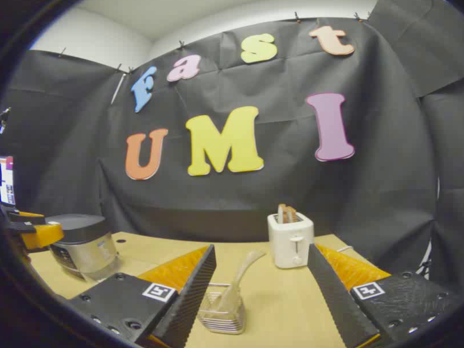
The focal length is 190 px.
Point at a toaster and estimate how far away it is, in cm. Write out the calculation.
Pixel: (291, 239)
Edge pixels: (269, 242), (313, 238)
Span in the image = √((313 − 269)² + (242 − 238)²) = 44 px
Physical span ≈ 12.3 cm
Depth = focal length × physical span / span in the image = 190 × 12.3 / 44 = 53.1 cm
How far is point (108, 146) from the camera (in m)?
1.032
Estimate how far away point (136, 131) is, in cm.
96.1
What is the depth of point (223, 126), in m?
0.791
